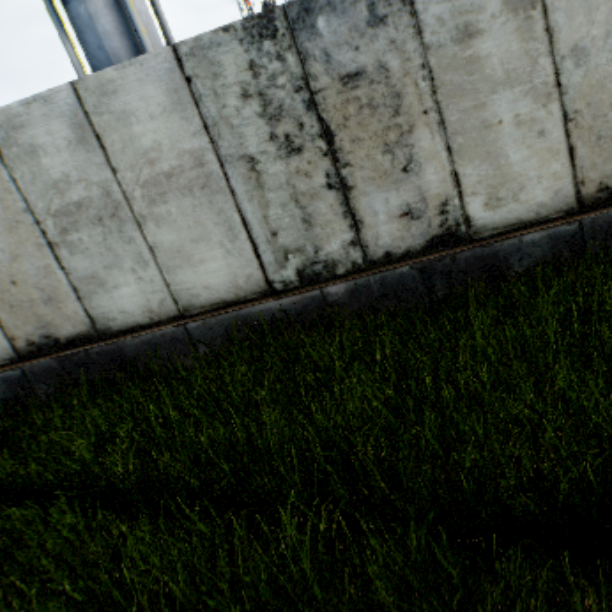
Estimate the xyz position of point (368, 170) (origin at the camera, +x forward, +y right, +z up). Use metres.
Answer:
(6.16, 0.71, 1.50)

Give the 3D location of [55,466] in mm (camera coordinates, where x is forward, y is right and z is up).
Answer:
(5816, -2400, -1542)

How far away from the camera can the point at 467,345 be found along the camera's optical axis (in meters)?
5.06

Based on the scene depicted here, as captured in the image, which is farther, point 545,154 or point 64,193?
point 64,193

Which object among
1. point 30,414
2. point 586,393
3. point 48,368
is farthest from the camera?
point 48,368

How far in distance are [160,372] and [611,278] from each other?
543 centimetres

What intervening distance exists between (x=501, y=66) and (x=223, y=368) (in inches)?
177

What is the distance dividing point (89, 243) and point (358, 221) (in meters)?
3.28

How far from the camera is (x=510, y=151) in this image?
5811 mm

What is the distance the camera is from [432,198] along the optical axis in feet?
20.2

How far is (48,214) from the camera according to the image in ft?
23.1

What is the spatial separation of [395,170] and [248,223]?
1.81m

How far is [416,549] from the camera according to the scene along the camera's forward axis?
3.45m

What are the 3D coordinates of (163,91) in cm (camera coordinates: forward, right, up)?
(618, -151, 231)

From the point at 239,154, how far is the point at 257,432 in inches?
120

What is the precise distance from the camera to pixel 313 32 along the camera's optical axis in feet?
18.6

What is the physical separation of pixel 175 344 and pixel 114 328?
828 millimetres

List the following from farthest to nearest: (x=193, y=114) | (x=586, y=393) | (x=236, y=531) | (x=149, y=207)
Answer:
(x=149, y=207) > (x=193, y=114) > (x=236, y=531) > (x=586, y=393)

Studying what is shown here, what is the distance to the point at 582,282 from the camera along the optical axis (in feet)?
18.2

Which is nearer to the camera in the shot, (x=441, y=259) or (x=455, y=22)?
(x=455, y=22)

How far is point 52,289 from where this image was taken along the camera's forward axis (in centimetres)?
747

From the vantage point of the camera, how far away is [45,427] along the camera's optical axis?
22.7 feet

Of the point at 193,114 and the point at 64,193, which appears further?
the point at 64,193
